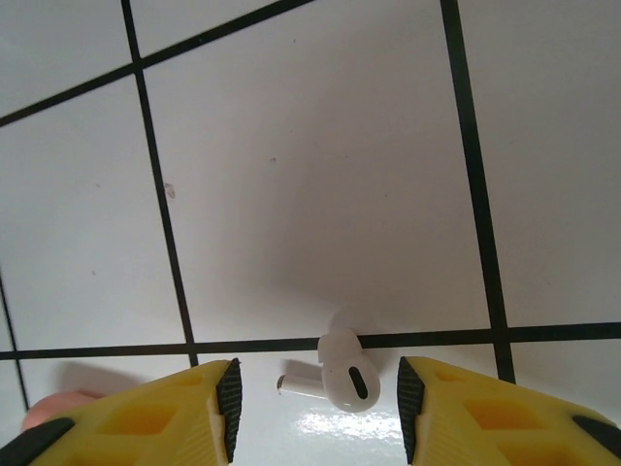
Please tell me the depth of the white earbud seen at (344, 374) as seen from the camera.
approximately 4.3in
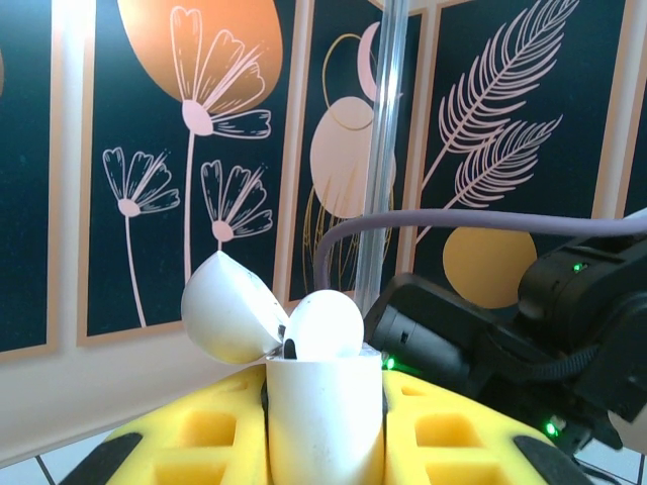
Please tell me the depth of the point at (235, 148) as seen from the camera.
approximately 24.6in
